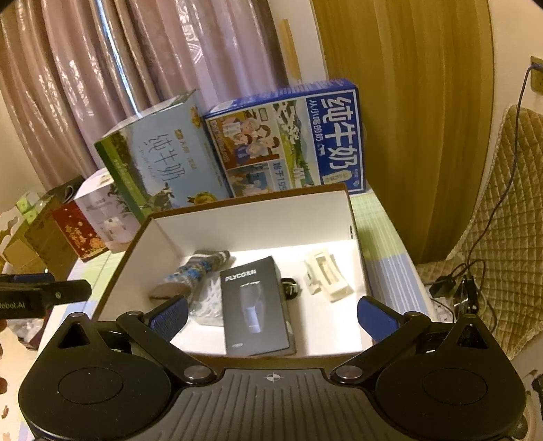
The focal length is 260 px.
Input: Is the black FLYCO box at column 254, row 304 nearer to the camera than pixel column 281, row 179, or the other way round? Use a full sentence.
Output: Comparing pixel column 281, row 179 and the black FLYCO box at column 254, row 304, the smaller distance from the camera belongs to the black FLYCO box at column 254, row 304.
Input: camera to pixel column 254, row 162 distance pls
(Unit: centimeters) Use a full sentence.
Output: The distance from the camera to pixel column 254, row 162 is 49.3 cm.
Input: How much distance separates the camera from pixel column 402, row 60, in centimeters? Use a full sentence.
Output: The estimated depth of pixel column 402, row 60 from the camera is 43.4 cm.
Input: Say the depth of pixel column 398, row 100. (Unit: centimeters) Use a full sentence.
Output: The range from the camera to pixel column 398, row 100 is 49.6 cm.
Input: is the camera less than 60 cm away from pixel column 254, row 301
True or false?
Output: true
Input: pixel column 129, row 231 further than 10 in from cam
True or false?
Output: true
